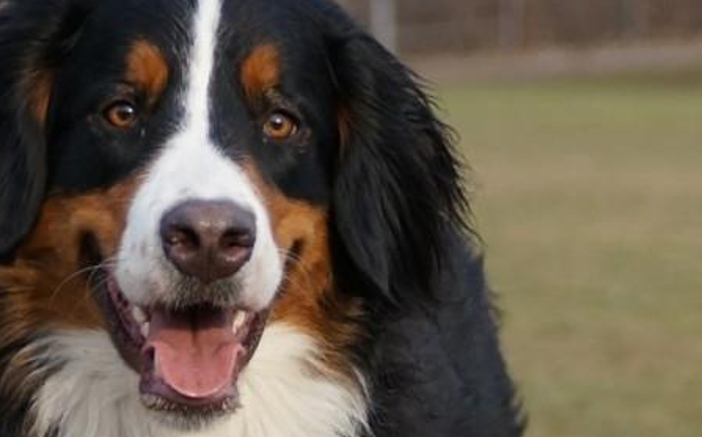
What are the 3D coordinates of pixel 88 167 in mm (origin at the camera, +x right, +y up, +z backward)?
(-556, 108, -4292)

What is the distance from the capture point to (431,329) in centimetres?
490

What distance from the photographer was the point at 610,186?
22307 mm

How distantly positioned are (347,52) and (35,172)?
0.76 meters

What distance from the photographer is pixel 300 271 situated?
4.35 meters

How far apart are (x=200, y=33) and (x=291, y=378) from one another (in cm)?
77

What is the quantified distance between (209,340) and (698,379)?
20.8ft

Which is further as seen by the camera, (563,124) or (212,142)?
(563,124)

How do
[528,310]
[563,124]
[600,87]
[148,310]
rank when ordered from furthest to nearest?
[600,87] > [563,124] > [528,310] > [148,310]

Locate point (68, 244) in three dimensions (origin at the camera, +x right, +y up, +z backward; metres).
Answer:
(-0.60, -0.05, -4.27)

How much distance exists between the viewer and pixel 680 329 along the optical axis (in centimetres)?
1187

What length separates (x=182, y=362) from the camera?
4156 mm

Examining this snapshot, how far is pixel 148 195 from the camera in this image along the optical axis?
402 cm

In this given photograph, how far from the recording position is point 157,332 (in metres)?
4.18

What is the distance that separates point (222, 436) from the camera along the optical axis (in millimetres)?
4397

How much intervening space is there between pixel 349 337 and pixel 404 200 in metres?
0.36

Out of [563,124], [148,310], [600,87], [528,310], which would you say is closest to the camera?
[148,310]

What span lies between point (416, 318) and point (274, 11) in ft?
2.62

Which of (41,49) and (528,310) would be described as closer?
(41,49)

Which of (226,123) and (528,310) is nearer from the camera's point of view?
(226,123)

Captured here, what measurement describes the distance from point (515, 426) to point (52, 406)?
1795 millimetres

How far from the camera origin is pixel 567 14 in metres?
56.8

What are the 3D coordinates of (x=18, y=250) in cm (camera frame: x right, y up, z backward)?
(-71, -7, -431)
